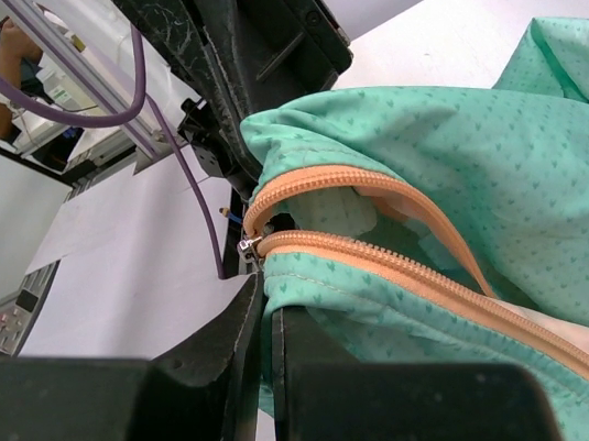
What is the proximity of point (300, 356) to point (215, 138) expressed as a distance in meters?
0.387

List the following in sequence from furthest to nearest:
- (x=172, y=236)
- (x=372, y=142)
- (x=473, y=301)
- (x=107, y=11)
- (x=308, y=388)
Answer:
(x=172, y=236) > (x=107, y=11) > (x=372, y=142) > (x=473, y=301) > (x=308, y=388)

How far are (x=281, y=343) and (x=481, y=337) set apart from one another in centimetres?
7.2

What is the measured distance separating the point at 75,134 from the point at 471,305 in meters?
1.466

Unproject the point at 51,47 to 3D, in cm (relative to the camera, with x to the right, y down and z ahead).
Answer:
(-38.4, -27.2, 68.0)

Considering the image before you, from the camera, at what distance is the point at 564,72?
338 mm

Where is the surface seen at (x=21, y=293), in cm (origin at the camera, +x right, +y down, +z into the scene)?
(-47.6, 12.7, 73.6)

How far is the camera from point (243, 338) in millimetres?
87

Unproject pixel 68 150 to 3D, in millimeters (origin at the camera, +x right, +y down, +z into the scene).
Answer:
(-740, -230, 1406)

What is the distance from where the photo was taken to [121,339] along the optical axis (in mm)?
517

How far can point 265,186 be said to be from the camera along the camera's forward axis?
5.05 inches

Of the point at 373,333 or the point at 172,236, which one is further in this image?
the point at 172,236

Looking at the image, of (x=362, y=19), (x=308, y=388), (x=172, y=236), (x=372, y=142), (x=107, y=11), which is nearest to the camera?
(x=308, y=388)

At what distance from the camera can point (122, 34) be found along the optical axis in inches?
15.64

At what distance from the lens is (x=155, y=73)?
1.349 ft

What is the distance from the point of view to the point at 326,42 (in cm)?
19.9

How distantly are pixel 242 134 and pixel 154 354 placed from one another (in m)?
0.387

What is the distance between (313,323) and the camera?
3.83 inches

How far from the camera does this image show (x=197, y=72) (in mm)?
171

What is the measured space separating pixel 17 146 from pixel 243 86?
1503 mm

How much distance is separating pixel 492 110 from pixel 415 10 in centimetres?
57.9

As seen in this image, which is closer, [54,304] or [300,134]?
[300,134]

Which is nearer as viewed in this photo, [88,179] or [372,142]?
[372,142]
